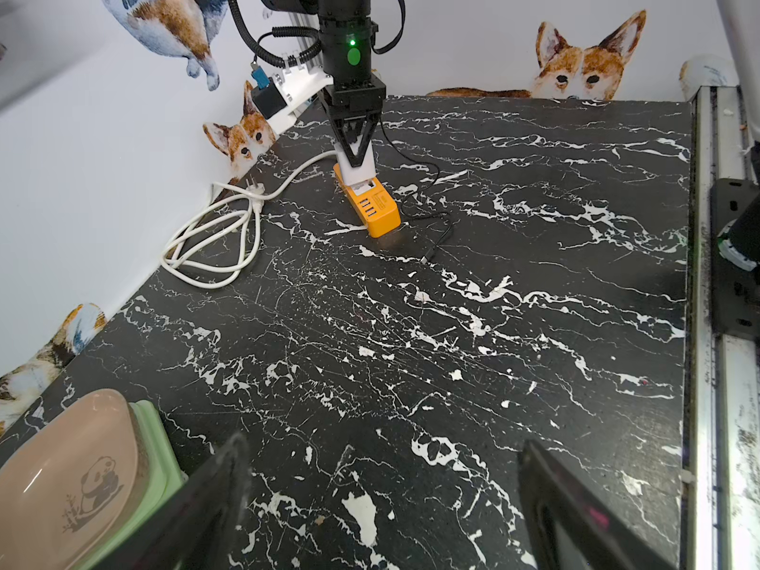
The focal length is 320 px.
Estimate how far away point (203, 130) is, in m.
0.592
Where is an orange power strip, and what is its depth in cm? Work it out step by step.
Position in the image: (369, 196)
Edges: (352, 204), (382, 186)
Span in the image = √((382 - 352)² + (204 - 186)²) = 35 px
Real span ≈ 5.2 cm
Distance from the camera = focal length · real span / span in the image = 320 · 5.2 / 35 = 47.5 cm
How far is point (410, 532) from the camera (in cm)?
26.7
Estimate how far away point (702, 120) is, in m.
0.447
